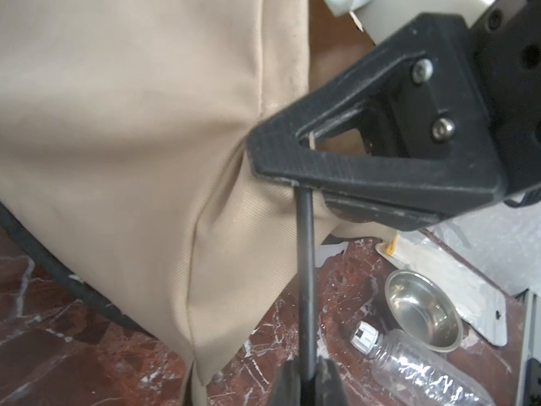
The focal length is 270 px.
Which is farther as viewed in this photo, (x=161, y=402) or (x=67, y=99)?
(x=161, y=402)

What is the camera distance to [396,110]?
10.3cm

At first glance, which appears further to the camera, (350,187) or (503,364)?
(503,364)

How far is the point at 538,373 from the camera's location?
1.293ft

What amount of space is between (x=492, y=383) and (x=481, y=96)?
1.641 ft

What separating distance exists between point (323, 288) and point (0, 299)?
0.385m

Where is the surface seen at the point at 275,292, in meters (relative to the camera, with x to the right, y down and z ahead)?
(0.003, 0.037, 0.119)

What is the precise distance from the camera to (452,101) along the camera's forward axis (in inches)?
3.36

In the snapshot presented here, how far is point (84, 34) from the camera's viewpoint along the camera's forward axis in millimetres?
123

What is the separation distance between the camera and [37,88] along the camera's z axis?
12.8 centimetres

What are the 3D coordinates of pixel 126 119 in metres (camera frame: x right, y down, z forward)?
(-0.054, -0.029, 0.116)

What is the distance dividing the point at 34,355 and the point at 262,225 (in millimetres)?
324

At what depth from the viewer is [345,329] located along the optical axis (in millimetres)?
388

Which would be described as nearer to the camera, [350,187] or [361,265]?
[350,187]

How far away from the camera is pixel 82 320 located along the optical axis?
32.7 centimetres

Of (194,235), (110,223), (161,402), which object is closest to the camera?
(194,235)

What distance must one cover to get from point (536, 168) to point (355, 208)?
0.175 ft

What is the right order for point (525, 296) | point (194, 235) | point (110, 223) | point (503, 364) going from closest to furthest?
point (194, 235) < point (110, 223) < point (503, 364) < point (525, 296)

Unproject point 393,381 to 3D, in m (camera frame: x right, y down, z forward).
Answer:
(0.158, 0.214, 0.323)

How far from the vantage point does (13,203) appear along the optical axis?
0.178 meters

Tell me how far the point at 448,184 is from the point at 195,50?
99 millimetres

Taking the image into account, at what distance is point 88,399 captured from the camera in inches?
10.92

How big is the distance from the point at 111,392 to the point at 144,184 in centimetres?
26.1
